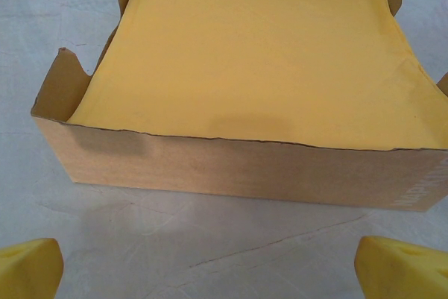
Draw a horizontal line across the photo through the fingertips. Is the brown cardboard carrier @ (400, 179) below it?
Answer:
No.
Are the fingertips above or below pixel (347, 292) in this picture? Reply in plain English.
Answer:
In the picture, the fingertips are above pixel (347, 292).
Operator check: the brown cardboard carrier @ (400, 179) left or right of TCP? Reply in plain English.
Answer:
I'd say right.
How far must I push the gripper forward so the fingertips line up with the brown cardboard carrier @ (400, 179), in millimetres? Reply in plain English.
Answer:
48 millimetres in the pointing direction.
